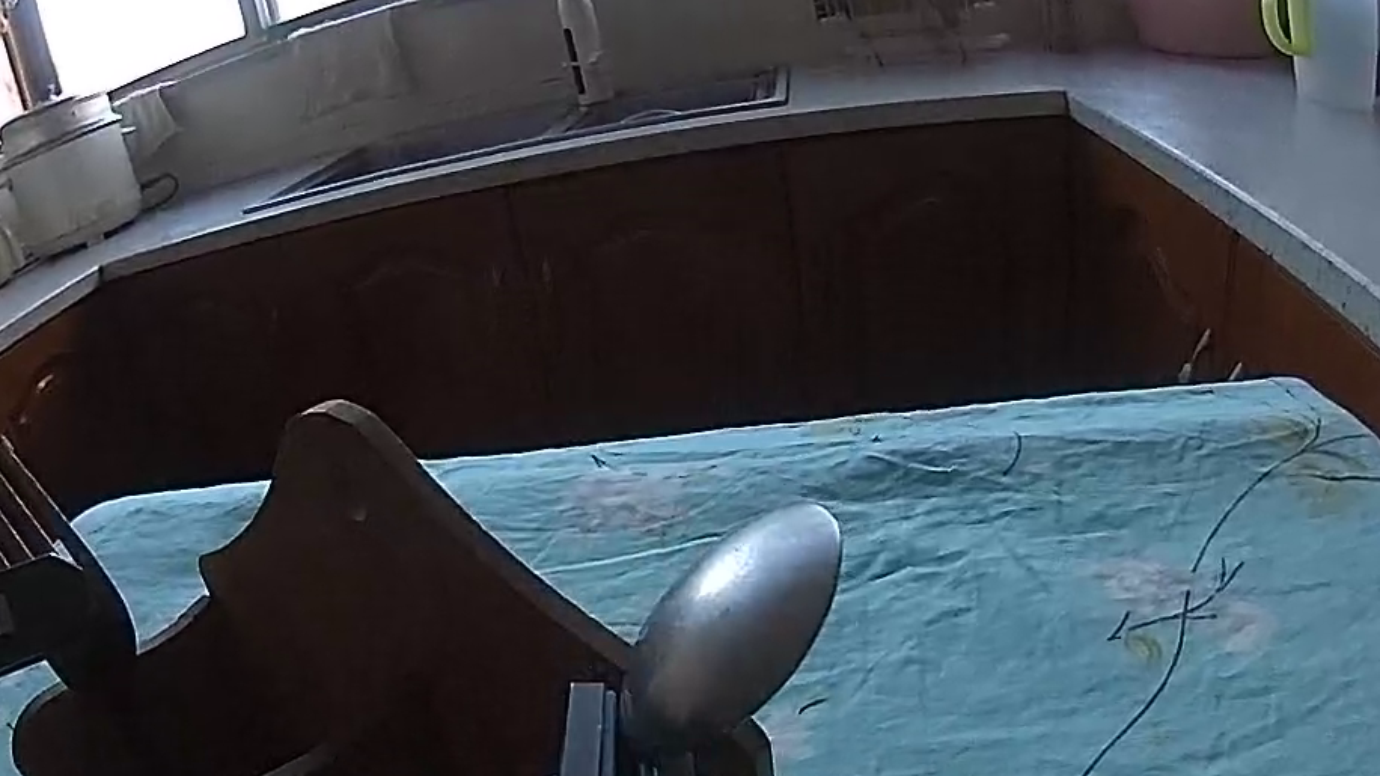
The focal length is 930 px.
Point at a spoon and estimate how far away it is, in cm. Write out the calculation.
Pixel: (743, 629)
Opposite edges: (631, 733), (838, 526)
Size in the image = sqrt((838 - 631)^2 + (733 - 526)^2) = 293 px
Physical size ≈ 3.5 cm
Distance from the camera = focal length * physical size / size in the image = 930 * 3.5 / 293 = 11.1 cm
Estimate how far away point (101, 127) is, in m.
1.54
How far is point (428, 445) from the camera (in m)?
1.36
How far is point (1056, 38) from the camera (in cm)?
121.2
